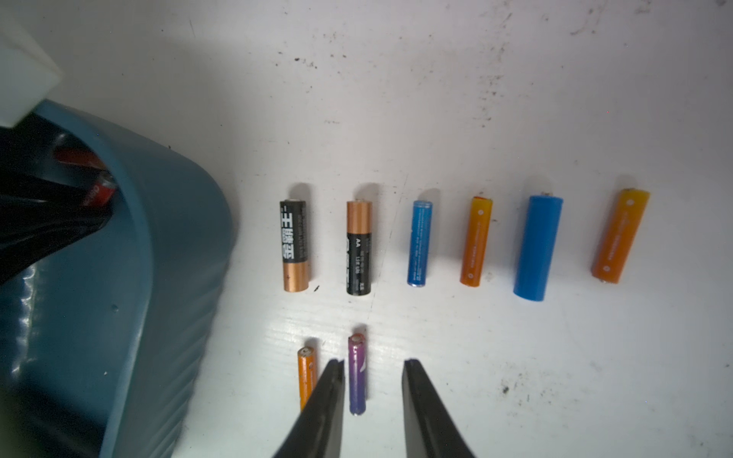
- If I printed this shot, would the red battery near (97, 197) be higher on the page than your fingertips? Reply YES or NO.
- YES
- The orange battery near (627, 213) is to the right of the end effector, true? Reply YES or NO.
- YES
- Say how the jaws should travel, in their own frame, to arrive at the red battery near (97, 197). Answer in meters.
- 0.162 m to the left / 0.035 m up / 0.080 m forward
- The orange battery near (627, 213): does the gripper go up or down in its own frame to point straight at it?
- up
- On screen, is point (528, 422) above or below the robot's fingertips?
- below
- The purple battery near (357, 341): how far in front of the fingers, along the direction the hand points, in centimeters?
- about 4.5 cm
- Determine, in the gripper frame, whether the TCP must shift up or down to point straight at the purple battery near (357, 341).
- down
